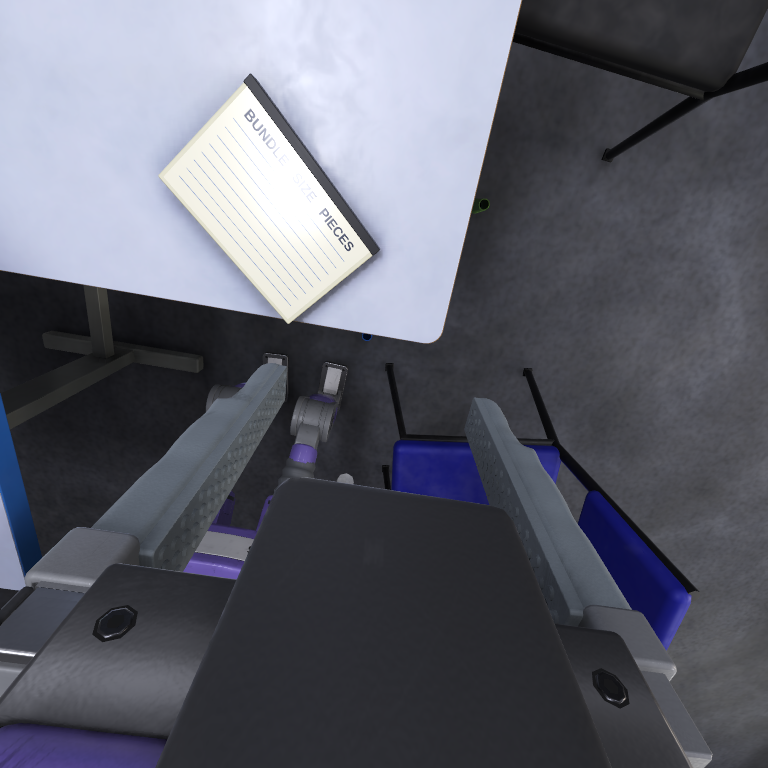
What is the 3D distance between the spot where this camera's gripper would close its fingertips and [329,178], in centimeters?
33.9

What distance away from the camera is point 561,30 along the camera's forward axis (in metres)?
0.57

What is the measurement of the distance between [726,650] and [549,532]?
2690 millimetres

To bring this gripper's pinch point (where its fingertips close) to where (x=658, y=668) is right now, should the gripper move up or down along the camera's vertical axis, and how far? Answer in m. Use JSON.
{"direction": "down", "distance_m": 0.043}

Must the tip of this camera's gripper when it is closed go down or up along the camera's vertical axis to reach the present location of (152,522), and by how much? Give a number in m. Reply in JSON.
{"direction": "down", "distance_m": 0.022}

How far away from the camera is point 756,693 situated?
6.468 feet

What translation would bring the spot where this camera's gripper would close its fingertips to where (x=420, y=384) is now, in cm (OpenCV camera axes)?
(13.0, -0.5, 116.3)

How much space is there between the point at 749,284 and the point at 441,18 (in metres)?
1.34

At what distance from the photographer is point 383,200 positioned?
0.42m

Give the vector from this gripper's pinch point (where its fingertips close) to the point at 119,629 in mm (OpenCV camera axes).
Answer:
(-31, 25, -120)

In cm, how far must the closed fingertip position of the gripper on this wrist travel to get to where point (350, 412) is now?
122.4

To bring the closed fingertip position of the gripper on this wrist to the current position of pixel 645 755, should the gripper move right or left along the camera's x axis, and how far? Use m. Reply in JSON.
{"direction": "right", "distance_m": 0.034}

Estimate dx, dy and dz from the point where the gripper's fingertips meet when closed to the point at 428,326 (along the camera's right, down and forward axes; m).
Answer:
(0.058, -0.078, 0.306)

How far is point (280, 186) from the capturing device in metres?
0.40

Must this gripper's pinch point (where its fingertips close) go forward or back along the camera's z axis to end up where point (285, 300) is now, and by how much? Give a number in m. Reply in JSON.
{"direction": "forward", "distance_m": 0.279}

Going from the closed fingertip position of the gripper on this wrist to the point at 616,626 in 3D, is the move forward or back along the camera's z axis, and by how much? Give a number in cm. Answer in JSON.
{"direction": "back", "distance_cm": 9.7}

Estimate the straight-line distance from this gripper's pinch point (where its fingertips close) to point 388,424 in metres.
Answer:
1.24

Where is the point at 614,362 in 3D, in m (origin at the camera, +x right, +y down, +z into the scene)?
(0.774, -0.072, 1.282)

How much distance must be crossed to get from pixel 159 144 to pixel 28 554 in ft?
2.38

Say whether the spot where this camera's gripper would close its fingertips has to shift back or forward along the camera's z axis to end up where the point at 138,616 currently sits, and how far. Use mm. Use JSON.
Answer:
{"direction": "back", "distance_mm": 118}
